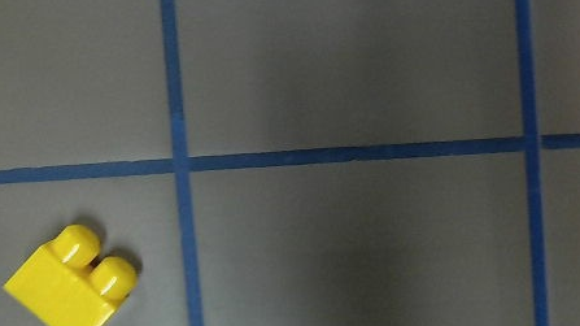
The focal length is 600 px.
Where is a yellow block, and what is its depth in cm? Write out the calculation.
Location: (72, 295)
Edge pixels: (36, 251), (111, 314)
Span in the image = sqrt((111 - 36)^2 + (314 - 251)^2) = 98 px
Physical span: about 6.2 cm
Distance = focal length * physical span / span in the image = 600 * 6.2 / 98 = 38.0 cm
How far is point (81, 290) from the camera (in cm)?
38.0
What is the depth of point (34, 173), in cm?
40.5
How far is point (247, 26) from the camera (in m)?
0.405
